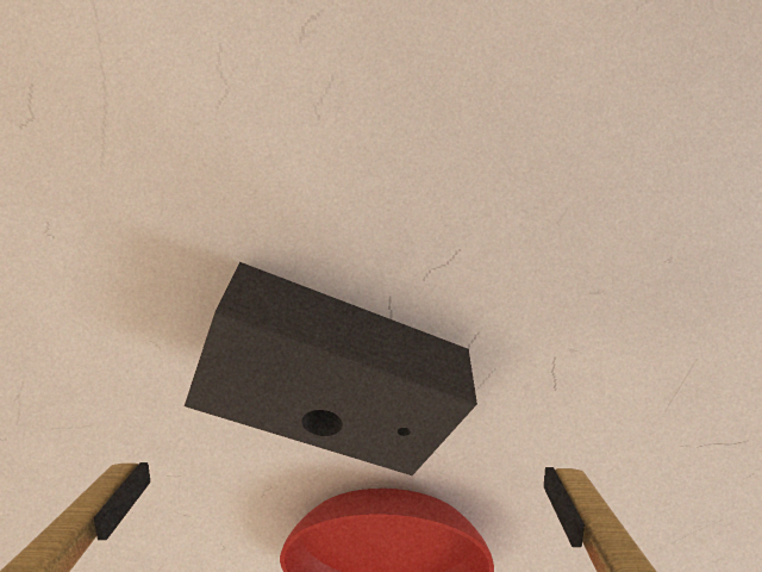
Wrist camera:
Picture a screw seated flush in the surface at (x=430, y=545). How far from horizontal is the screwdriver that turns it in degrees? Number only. 90
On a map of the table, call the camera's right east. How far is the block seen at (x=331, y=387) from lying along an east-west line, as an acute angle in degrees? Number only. 25
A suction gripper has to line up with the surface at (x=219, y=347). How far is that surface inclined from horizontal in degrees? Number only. 0
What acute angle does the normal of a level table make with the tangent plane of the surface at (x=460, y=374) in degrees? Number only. 0
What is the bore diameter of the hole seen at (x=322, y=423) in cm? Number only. 1.3
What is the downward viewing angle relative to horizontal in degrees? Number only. 54
